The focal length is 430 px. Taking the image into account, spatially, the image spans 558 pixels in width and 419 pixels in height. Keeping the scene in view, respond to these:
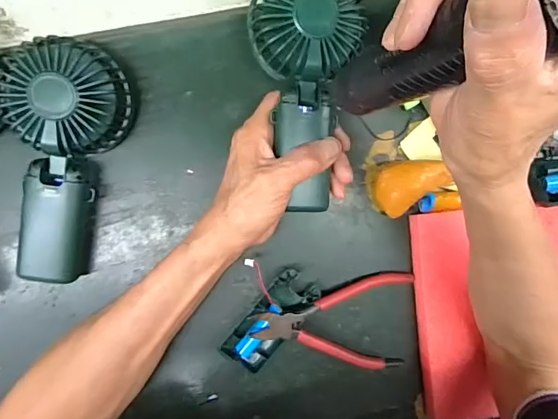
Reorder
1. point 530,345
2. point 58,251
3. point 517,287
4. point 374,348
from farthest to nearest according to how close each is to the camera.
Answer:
point 374,348
point 58,251
point 530,345
point 517,287

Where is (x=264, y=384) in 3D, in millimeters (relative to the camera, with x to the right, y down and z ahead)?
(-13, 157, 385)

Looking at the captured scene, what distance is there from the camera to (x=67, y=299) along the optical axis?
38.3 centimetres

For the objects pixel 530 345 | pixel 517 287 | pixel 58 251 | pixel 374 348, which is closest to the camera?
pixel 517 287

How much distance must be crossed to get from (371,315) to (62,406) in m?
0.256

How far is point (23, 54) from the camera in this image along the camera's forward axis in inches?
12.59

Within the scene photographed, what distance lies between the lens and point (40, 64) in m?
0.318

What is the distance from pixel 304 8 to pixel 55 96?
187 mm

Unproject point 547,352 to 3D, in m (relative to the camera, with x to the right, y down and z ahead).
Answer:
(0.195, 0.104, 0.294)

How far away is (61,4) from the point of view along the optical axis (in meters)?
0.354

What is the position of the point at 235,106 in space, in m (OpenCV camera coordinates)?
(-0.037, -0.089, 0.371)

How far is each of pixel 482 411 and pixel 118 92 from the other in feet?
1.315

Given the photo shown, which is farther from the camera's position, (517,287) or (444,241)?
(444,241)

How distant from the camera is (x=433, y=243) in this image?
1.186 feet

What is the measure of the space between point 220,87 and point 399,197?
17.7 cm

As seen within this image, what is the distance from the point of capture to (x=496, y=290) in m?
0.279

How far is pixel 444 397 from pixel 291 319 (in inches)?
6.13

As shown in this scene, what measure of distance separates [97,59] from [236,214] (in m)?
0.158

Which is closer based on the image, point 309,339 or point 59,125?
point 59,125

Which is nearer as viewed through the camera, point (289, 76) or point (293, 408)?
point (289, 76)

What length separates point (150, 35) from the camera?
1.134ft

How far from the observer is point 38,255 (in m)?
0.350

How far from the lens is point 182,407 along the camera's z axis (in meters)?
0.385
